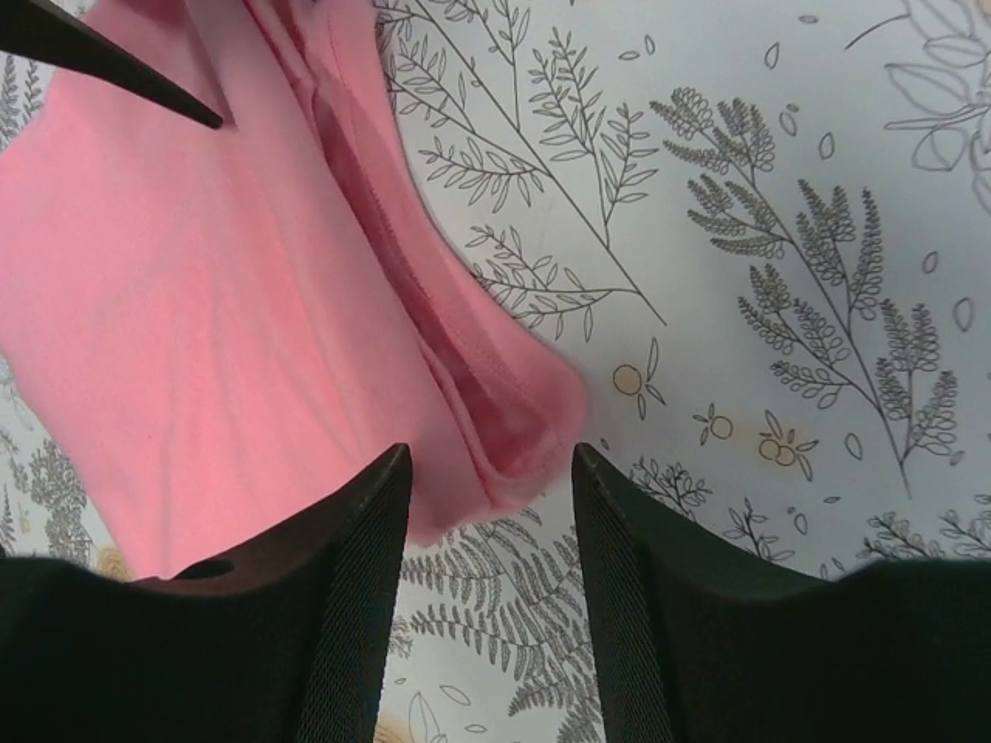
From the end effector fingertips to the pink cloth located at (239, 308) it is 11.1 cm.
